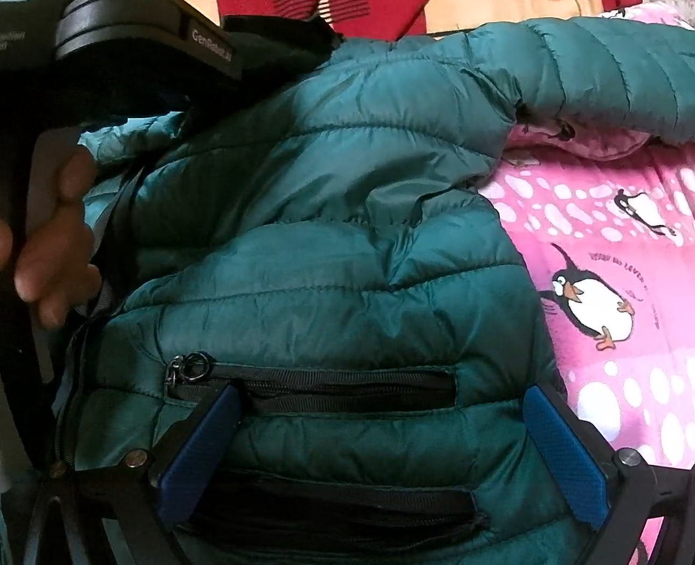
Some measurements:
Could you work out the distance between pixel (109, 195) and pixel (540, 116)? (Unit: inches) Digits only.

10.2

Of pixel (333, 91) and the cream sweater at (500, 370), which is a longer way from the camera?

Cream sweater not visible.

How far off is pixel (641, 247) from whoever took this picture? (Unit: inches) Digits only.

5.3

